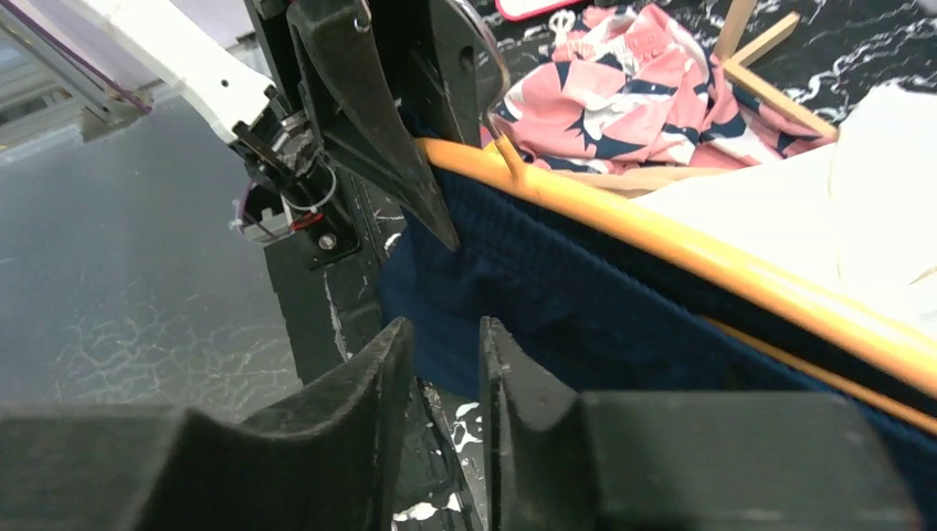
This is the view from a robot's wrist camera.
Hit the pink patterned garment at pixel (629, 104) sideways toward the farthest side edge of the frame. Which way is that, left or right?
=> left
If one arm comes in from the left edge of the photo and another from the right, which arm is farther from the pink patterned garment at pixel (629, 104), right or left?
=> left
